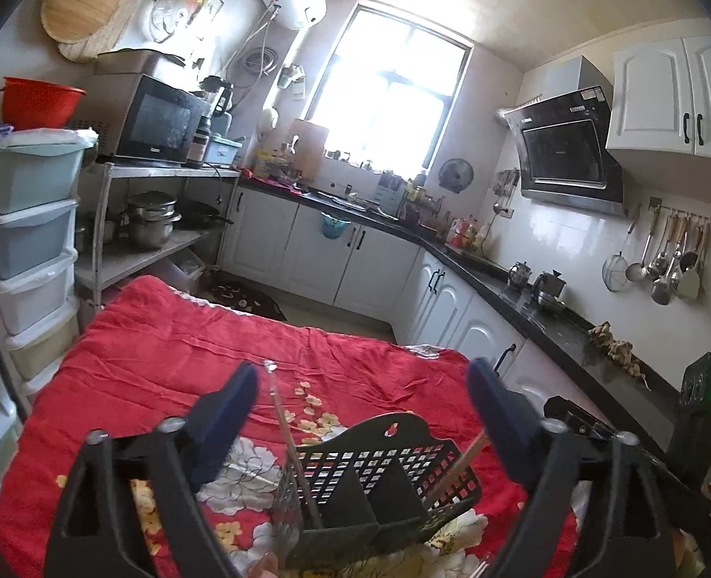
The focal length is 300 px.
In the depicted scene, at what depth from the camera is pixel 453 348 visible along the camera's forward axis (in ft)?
3.772

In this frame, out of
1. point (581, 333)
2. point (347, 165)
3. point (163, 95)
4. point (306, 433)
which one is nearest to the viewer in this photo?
point (306, 433)

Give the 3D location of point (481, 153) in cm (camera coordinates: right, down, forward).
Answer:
(107.9, -117.1, 218.6)

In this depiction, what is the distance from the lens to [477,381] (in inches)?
3.89

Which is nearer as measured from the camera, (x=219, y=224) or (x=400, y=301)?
(x=219, y=224)

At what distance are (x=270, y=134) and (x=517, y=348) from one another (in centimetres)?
218.9

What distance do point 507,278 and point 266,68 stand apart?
6.732ft

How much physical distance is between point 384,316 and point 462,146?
5.135ft

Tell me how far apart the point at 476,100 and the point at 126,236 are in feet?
8.925

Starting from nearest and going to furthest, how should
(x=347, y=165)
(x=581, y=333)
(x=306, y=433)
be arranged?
(x=306, y=433)
(x=581, y=333)
(x=347, y=165)

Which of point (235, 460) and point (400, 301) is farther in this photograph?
point (400, 301)

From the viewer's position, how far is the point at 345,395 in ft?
1.494

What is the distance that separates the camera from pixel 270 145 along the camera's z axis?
2.049 m

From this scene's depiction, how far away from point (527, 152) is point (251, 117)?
6.111 ft

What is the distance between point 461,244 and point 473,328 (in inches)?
43.70

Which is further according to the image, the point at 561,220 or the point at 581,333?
the point at 561,220

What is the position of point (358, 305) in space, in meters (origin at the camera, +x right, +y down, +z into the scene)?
(0.023, 0.114, 2.030)

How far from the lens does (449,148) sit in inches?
85.92

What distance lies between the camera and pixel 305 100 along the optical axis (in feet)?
6.550

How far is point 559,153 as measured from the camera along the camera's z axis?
45.98 inches

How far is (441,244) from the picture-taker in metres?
1.783

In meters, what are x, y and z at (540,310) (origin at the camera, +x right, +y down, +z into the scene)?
(0.714, 0.083, 0.981)

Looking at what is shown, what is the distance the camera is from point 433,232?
211.7 cm
